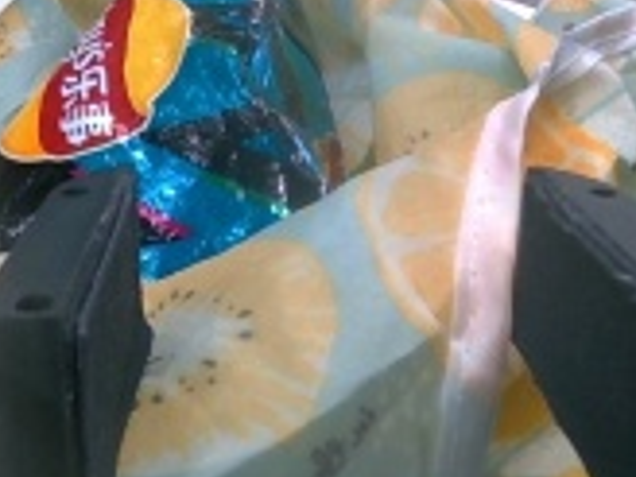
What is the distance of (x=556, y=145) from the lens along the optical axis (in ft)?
0.463

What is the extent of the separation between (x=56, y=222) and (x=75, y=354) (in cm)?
2.2

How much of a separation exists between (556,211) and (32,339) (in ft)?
0.185

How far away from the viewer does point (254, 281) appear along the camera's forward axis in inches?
4.33

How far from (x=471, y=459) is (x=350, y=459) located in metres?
0.015

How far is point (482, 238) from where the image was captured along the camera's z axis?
10.3 centimetres

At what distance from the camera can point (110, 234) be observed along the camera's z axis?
87 mm

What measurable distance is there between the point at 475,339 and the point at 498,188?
0.023 m

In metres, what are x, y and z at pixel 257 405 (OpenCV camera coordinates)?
(-0.007, 0.018, 0.093)

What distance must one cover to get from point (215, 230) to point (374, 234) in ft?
0.265

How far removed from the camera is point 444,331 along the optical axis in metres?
0.096

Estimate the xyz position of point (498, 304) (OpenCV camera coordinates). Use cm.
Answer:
(2.1, 0.7, 10.0)

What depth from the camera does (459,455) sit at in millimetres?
98

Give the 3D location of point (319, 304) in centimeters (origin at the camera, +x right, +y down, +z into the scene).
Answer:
(0.0, 0.8, 10.1)

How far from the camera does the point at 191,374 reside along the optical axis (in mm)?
98

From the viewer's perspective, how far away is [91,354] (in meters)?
0.073

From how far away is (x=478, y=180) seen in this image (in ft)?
0.365

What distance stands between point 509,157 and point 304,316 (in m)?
0.038
